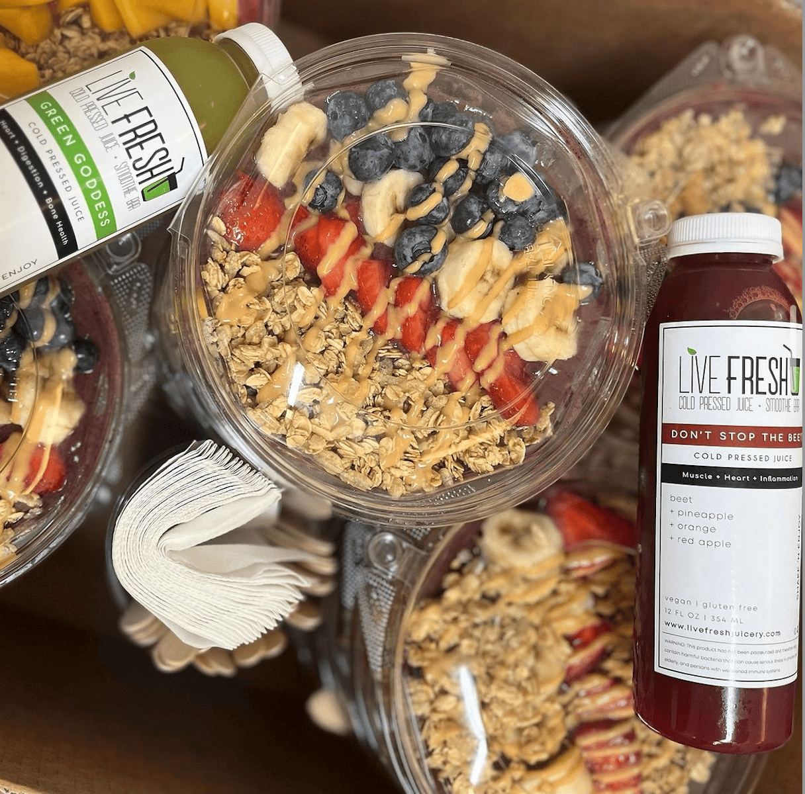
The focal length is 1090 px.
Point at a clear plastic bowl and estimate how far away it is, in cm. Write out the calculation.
Location: (402, 416)
Edge pixels: (245, 456), (582, 118)
Span in the image = √((582 − 245)² + (456 − 118)²) = 477 px
Real span ≈ 16.4 cm
Depth = focal length × real span / span in the image = 1090 × 16.4 / 477 = 37.5 cm
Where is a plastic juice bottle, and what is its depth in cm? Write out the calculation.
Location: (719, 491)
Edge pixels: (715, 748), (727, 213)
Span in the image = √((727 − 715)² + (748 − 213)²) = 535 px
Real span ≈ 17.3 cm
Depth = focal length × real span / span in the image = 1090 × 17.3 / 535 = 35.2 cm
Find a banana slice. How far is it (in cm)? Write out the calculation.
Location: (290, 141)
Edge pixels: (265, 177), (316, 107)
Span in the image = √((316 − 265)² + (177 − 107)²) = 87 px
Real span ≈ 2.9 cm
Depth = focal length × real span / span in the image = 1090 × 2.9 / 87 = 36.3 cm
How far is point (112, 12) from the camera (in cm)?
37.4
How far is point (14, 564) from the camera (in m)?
0.380
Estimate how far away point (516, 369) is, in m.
0.370
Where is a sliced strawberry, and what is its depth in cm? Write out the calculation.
Location: (588, 521)
Edge pixels: (545, 504), (637, 539)
Span in the image = √((637 − 545)² + (539 − 504)²) = 98 px
Real span ≈ 3.8 cm
Depth = focal length × real span / span in the image = 1090 × 3.8 / 98 = 42.3 cm
